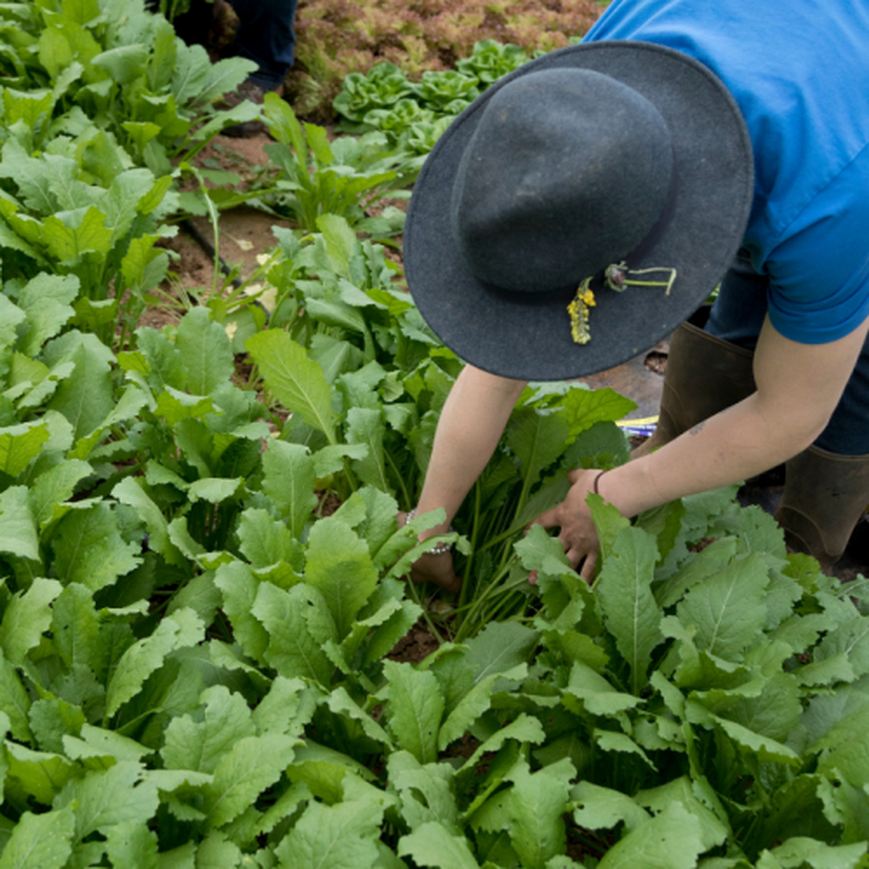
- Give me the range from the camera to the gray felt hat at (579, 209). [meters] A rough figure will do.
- Roughly 1.23m
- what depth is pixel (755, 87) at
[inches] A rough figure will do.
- Roughly 52in
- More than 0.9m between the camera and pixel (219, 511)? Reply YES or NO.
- YES
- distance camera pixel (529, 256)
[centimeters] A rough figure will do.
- Roughly 127cm
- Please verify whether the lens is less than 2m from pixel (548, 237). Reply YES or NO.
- YES
